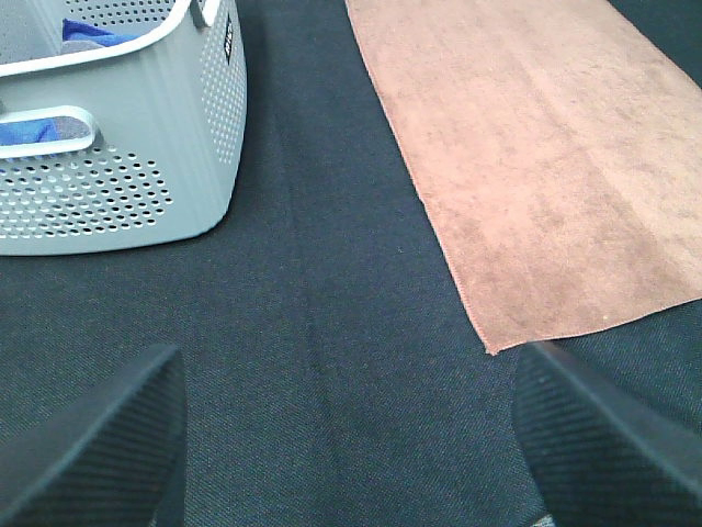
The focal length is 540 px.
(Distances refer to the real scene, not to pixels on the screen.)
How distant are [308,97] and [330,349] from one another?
31.2cm

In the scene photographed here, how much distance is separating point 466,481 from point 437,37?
1.681 ft

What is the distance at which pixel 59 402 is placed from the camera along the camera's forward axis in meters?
0.383

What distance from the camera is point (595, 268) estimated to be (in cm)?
43.3

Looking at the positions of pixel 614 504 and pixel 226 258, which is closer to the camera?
pixel 614 504

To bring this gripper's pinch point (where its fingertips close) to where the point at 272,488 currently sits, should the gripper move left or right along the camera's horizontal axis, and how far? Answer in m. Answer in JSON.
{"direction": "left", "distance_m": 0.047}

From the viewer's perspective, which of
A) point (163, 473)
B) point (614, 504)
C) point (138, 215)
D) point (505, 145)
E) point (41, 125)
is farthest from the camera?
point (505, 145)

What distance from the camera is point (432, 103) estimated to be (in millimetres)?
580

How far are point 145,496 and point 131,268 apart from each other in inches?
15.22

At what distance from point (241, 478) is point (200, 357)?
9.5cm

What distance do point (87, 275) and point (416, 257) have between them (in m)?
0.275

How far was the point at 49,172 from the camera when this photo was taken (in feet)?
1.264

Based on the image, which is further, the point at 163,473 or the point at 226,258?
the point at 226,258

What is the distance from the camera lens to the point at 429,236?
464 millimetres

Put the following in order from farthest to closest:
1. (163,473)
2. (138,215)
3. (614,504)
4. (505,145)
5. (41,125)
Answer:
(505,145)
(138,215)
(41,125)
(163,473)
(614,504)

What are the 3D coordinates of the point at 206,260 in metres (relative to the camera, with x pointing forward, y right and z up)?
(0.458, -0.120, -0.018)

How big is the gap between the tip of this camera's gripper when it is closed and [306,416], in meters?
0.263

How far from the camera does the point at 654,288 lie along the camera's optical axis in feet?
1.371

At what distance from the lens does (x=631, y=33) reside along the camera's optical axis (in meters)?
0.646

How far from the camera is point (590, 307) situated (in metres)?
0.410

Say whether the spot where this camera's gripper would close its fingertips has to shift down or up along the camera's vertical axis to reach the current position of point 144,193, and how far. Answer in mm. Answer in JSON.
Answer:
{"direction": "up", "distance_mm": 67}

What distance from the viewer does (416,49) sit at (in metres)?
0.648

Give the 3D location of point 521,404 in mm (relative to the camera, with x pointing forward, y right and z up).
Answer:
(117, 37, -35)

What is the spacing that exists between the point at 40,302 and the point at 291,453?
9.64 inches

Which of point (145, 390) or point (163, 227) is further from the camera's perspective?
point (163, 227)

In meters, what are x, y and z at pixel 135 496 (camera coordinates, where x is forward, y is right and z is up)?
(0.095, -0.037, -0.045)

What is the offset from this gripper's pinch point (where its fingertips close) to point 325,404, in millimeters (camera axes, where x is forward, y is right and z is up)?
(251, -16, -81)
